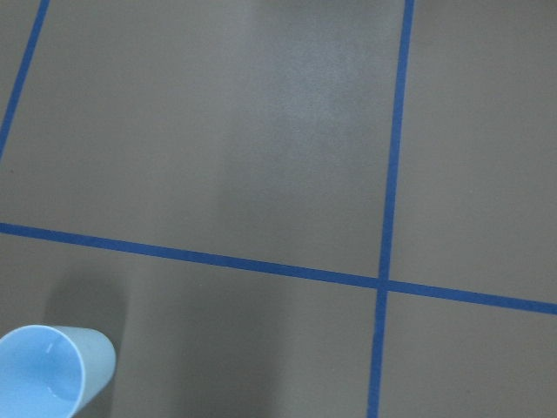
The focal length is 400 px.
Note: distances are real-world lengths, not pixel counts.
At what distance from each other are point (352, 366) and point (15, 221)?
355mm

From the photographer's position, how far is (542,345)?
1.214 feet

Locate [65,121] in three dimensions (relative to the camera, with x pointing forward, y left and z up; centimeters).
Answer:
(41.8, 22.2, 9.0)

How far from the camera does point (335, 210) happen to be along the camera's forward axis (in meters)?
0.397

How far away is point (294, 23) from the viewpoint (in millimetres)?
438

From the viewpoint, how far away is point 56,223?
1.302ft

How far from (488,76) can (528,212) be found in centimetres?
14.9

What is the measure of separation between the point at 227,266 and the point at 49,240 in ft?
0.583

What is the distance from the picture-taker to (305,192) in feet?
1.314

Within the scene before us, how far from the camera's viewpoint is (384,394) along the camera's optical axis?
1.191 ft

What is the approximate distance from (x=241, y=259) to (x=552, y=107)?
0.356 meters

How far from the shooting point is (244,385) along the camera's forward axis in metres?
0.366

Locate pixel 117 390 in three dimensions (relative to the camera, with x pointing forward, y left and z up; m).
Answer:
(0.366, 0.147, -0.167)

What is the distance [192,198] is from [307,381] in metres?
0.204

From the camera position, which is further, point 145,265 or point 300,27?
point 300,27

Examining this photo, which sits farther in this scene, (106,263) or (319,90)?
(319,90)

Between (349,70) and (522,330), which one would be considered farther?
(349,70)

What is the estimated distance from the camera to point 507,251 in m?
0.387

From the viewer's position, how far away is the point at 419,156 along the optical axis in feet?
1.334

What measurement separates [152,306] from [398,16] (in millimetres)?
396

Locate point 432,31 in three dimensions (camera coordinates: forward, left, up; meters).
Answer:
(0.434, -0.166, 0.190)
